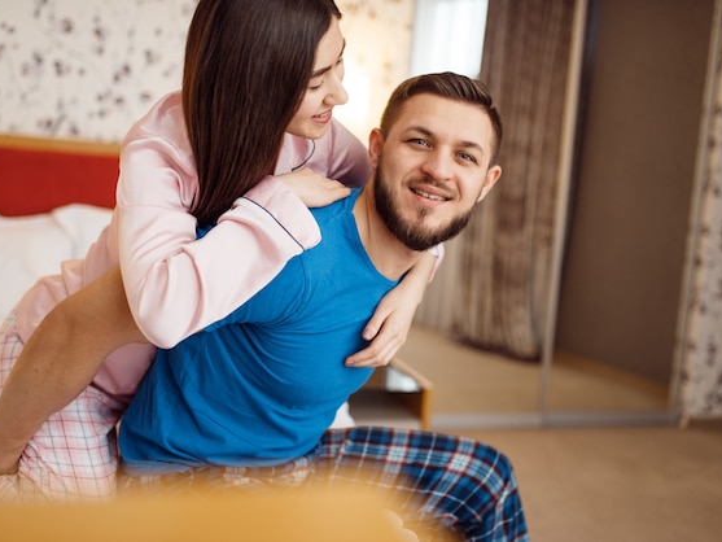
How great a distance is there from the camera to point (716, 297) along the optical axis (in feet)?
12.1

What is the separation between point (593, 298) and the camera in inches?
155

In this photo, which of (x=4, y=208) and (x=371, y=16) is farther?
(x=371, y=16)

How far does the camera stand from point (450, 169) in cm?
124

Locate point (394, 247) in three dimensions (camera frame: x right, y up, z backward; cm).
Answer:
(6, 4, -128)

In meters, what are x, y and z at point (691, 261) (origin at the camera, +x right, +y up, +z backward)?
(1.66, 0.05, -3.70)

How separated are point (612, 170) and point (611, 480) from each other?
168 centimetres

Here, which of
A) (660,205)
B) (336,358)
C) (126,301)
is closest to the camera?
(126,301)

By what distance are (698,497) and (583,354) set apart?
120cm

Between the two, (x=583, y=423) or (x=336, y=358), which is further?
(x=583, y=423)

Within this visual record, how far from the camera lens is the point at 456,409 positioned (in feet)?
11.1

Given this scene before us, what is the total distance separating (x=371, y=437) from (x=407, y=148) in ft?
1.76

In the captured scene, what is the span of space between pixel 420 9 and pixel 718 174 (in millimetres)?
1693

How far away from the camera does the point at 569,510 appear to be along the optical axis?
2539 mm

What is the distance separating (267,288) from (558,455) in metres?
2.38

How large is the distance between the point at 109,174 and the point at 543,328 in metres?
2.13

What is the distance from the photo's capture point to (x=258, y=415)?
1174 mm

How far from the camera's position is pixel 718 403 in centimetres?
374

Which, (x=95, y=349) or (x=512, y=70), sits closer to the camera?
(x=95, y=349)

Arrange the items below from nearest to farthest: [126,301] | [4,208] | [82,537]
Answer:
[82,537]
[126,301]
[4,208]

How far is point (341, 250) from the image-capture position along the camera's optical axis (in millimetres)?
1173

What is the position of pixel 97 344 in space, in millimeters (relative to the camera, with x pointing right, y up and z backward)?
(-367, -102, -1005)

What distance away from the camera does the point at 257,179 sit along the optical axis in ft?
3.61
